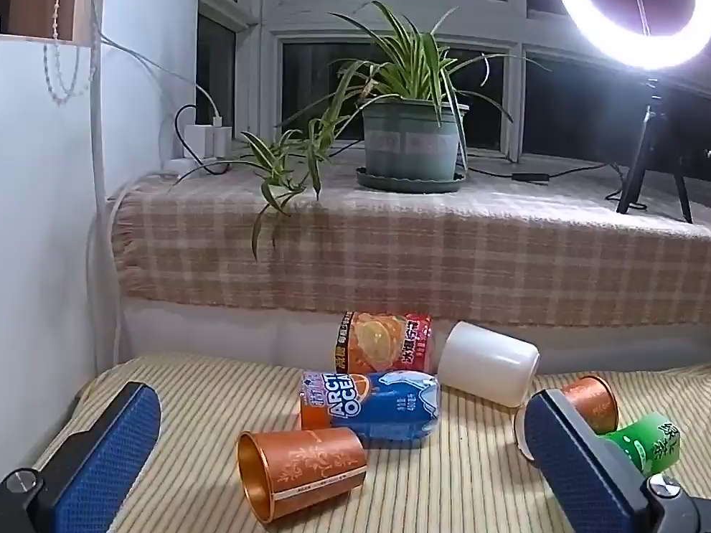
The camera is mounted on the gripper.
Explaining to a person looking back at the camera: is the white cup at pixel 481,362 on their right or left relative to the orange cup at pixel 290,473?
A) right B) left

B

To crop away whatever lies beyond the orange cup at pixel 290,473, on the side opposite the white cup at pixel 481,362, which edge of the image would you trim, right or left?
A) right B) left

B

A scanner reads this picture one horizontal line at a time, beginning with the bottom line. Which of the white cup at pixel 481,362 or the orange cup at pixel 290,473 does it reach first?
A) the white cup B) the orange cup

B

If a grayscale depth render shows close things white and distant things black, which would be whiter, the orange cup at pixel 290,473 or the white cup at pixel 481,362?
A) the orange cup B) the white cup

A

